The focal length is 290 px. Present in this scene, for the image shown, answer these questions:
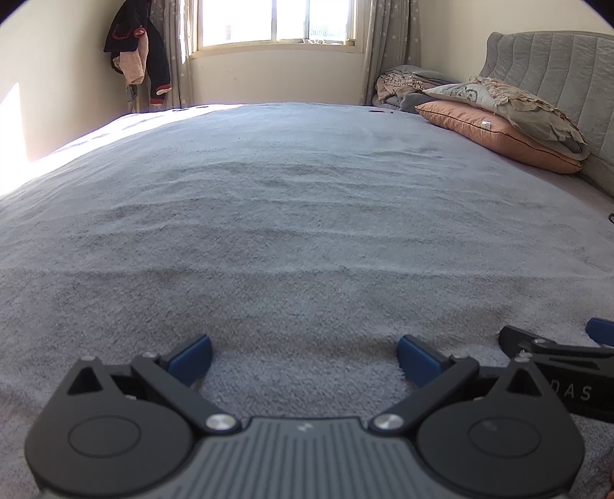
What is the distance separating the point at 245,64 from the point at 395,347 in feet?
8.478

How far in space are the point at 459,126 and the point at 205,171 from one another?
2.866 feet

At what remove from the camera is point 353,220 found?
0.863ft

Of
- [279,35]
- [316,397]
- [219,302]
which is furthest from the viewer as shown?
[279,35]

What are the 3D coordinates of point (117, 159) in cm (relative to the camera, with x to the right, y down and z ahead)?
(-40.5, -24.1, 48.9)

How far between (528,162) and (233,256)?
2.819ft

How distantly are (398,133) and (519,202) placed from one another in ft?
1.427

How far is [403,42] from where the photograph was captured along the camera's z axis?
5.689 feet

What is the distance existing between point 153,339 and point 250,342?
0.057 metres

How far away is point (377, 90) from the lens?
1879mm

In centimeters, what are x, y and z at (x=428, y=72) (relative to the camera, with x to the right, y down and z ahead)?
(83.8, -134.6, 147.1)

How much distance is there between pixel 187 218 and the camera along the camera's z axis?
252 millimetres

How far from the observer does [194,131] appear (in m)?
0.666

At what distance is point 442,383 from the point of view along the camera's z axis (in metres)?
0.076

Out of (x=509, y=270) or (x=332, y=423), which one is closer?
(x=332, y=423)

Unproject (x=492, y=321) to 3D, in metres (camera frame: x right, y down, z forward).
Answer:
(0.125, 0.034, 0.160)

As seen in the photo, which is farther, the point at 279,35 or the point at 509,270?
the point at 279,35

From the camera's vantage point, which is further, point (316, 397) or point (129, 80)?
point (129, 80)

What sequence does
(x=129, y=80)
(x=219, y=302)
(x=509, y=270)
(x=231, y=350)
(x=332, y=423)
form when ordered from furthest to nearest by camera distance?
(x=129, y=80), (x=509, y=270), (x=219, y=302), (x=231, y=350), (x=332, y=423)

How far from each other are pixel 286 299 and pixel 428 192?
25.1cm

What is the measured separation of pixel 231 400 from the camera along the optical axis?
121mm

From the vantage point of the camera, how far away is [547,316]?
0.158 metres

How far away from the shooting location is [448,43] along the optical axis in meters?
1.500
